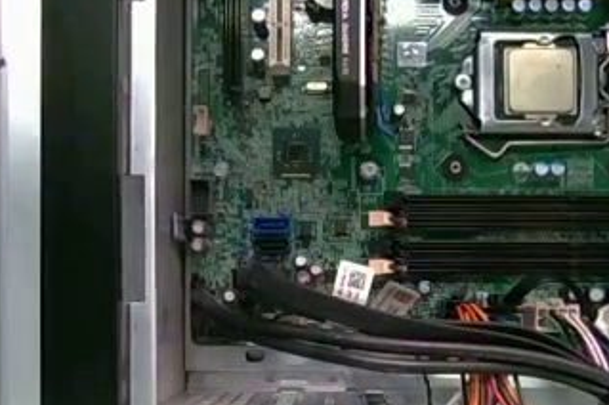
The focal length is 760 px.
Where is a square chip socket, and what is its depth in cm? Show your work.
Location: (535, 88)
Endpoints: (536, 33), (540, 144)
Size in pixels = sqrt((540 - 536)^2 + (144 - 33)^2) = 111 px
True size: about 5.0 cm
Depth = focal length * true size / size in pixels = 760 * 5.0 / 111 = 34.2 cm
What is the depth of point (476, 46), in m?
0.341
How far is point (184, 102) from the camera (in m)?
0.339
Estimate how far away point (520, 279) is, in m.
0.336
